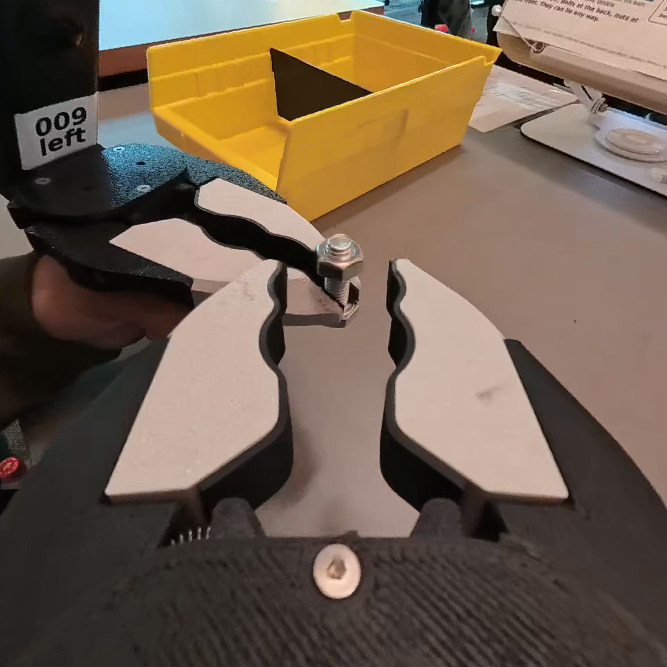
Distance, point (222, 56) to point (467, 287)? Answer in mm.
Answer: 347 mm
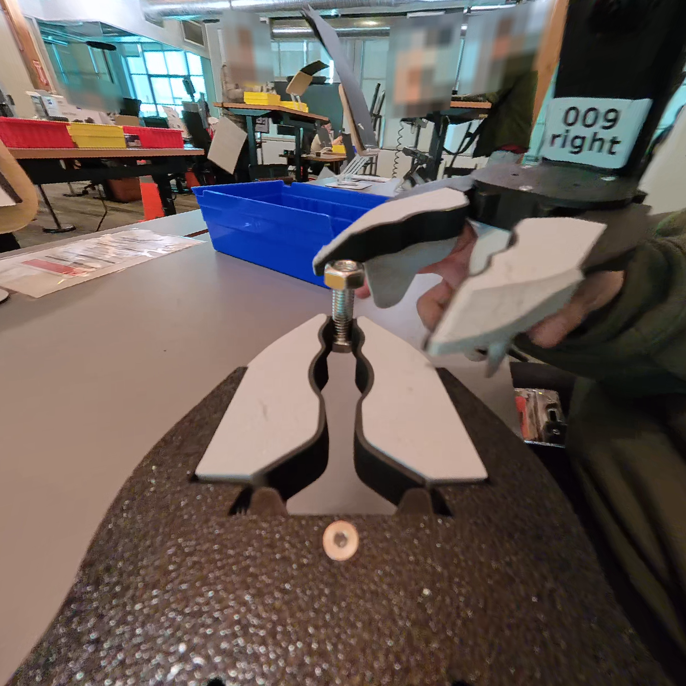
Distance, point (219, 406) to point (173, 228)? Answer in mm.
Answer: 703 mm
